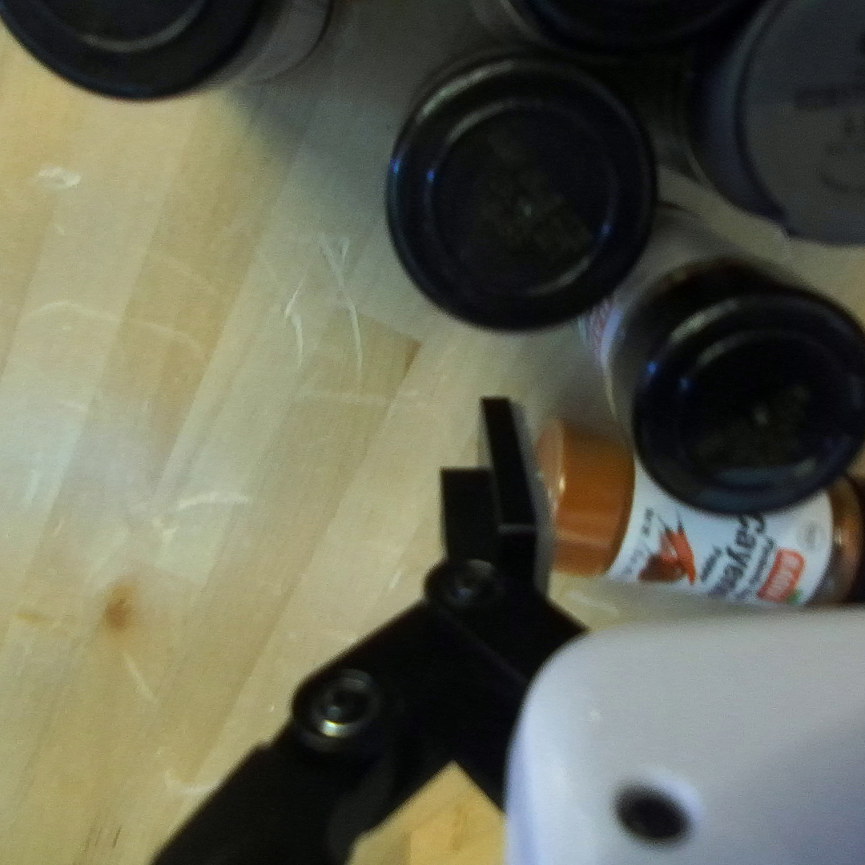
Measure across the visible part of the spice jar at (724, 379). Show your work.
Physical size ≈ 4.1 cm
Opposite edges: (654, 480), (791, 284)
Size in the image = sqrt((791 - 654)^2 + (480 - 284)^2) = 239 px
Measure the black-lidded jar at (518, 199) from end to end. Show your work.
Physical size ≈ 4.2 cm
Opposite edges: (495, 328), (545, 58)
Size in the image = sqrt((545 - 495)^2 + (328 - 58)^2) = 275 px
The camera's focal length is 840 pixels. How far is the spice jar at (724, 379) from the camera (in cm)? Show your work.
Distance = focal length * physical size / size in the image = 840 * 4.1 / 239 = 14.4 cm
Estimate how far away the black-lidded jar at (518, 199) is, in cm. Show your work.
Distance = focal length * physical size / size in the image = 840 * 4.2 / 275 = 12.8 cm
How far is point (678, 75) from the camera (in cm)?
13.6
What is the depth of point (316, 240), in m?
0.24
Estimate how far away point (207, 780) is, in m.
0.33
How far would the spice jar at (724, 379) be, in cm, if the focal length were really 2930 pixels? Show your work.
Distance = focal length * physical size / size in the image = 2930 * 4.1 / 239 = 50.3 cm
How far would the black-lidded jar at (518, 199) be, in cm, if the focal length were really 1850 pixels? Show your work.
Distance = focal length * physical size / size in the image = 1850 * 4.2 / 275 = 28.3 cm
